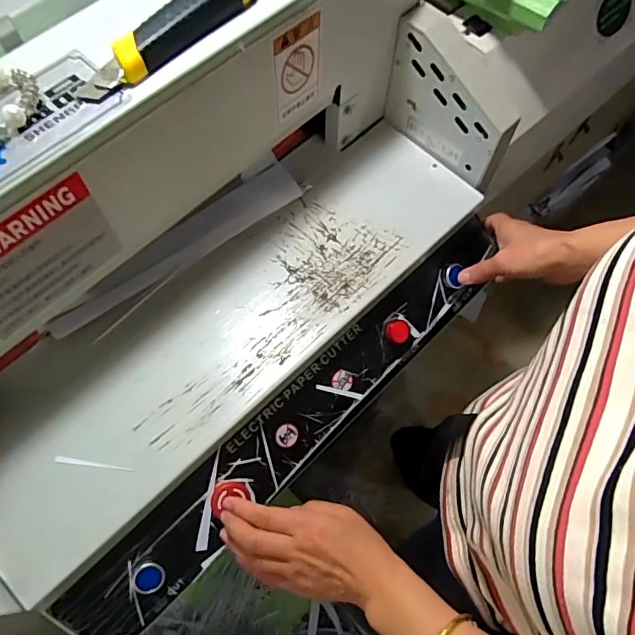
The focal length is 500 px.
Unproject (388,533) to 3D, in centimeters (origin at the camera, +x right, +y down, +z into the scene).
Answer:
(19.2, 58.1, 126.3)

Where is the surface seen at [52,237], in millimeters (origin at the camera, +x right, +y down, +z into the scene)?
(-193, -55, 376)

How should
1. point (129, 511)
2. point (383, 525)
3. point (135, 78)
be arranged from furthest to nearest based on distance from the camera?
point (383, 525), point (129, 511), point (135, 78)

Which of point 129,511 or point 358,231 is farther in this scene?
point 358,231

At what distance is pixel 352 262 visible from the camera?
540 millimetres

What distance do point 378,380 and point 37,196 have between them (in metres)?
0.36

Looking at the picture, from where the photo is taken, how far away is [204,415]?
45.8 cm

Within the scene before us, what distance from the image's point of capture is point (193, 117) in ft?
1.39

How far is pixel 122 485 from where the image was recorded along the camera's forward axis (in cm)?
43.0

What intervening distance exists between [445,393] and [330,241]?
1.01m

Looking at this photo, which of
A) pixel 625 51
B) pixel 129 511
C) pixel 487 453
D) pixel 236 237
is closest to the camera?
pixel 487 453

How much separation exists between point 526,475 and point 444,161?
0.44 meters

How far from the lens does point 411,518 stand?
129.2 cm

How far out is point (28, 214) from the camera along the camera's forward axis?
1.156ft

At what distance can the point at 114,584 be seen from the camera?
1.396 ft

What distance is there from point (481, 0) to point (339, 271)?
15.33 inches

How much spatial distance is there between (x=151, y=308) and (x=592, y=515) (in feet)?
1.40

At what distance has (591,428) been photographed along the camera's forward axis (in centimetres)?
21.9

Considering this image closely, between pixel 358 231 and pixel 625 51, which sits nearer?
pixel 358 231

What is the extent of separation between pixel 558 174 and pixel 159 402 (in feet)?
5.22

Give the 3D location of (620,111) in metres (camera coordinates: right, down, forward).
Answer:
(1.067, -0.706, 1.863)

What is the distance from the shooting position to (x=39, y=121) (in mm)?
358

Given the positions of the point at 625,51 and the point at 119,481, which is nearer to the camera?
the point at 119,481
